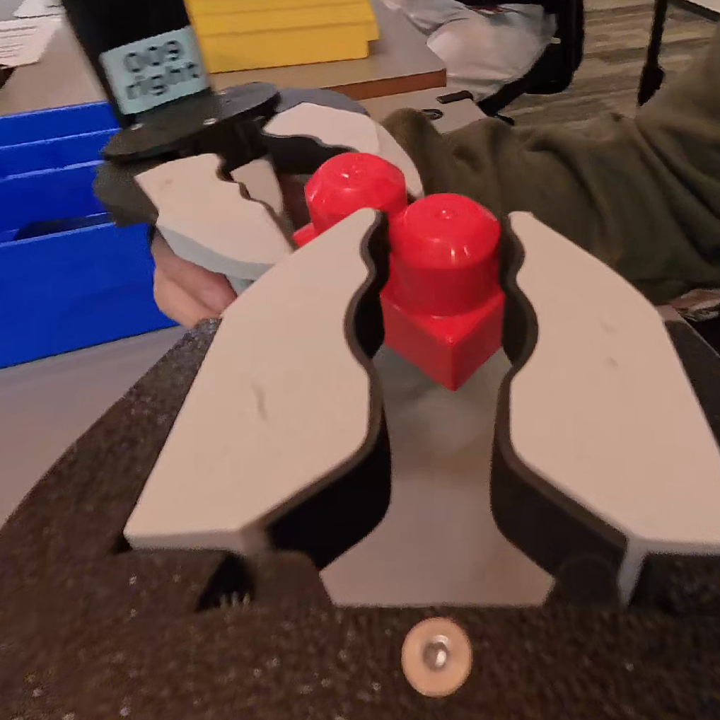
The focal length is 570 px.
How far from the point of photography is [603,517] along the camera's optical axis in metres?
0.065

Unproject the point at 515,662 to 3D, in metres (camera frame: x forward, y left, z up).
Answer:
(0.052, -0.014, -0.025)

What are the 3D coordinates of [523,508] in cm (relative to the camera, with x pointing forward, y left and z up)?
(7.3, -2.1, -1.8)

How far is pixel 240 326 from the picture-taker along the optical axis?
0.313 ft

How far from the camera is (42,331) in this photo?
42.0 cm

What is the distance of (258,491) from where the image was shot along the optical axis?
7.2 cm

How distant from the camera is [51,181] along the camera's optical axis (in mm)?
536

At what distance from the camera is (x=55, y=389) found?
1.389 feet

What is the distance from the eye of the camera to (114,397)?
41.0 centimetres

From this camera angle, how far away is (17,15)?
104.2 centimetres

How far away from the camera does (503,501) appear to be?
0.076m

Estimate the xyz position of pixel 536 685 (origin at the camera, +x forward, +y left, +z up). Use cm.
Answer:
(5.1, -1.5, -2.6)
